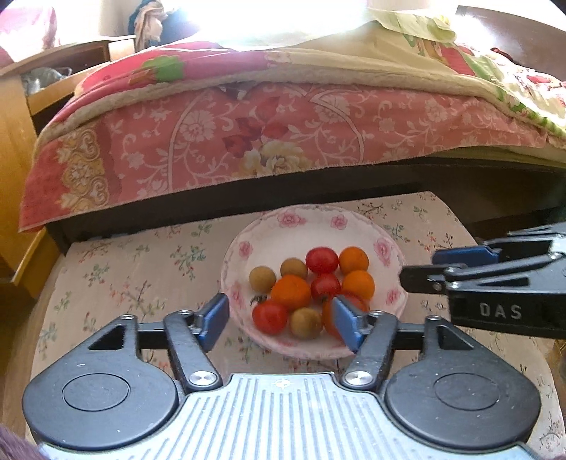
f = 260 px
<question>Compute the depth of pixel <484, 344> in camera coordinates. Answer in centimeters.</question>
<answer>Close to 20.1 centimeters.</answer>
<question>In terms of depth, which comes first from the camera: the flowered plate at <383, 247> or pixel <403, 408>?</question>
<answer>The nearer one is pixel <403, 408>.</answer>
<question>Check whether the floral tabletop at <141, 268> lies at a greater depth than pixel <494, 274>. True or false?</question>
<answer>True</answer>
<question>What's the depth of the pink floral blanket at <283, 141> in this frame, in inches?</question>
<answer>12.0 inches.</answer>
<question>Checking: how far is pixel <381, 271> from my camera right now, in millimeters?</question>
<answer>259 millimeters, roughly.</answer>
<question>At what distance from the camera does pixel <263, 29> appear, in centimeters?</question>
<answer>I'd say 26.9 centimeters.</answer>
